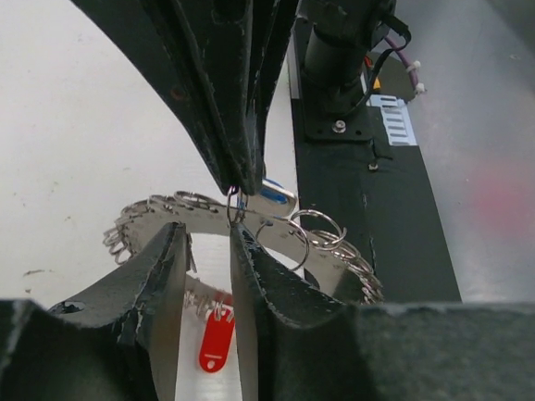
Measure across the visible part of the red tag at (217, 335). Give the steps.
Actual span ≈ 4.9 cm
Edge pixels: (209, 373), (224, 307)
Apparent span = sqrt((224 - 209)^2 + (373 - 307)^2) = 68 px
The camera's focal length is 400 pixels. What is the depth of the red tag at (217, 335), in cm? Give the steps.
Depth = focal length * actual span / apparent span = 400 * 4.9 / 68 = 28.8 cm
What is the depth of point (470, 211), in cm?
37.5
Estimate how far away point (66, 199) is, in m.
0.383
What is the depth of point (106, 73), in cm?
47.0
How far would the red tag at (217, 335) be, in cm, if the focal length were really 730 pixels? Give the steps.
Depth = focal length * actual span / apparent span = 730 * 4.9 / 68 = 52.6 cm
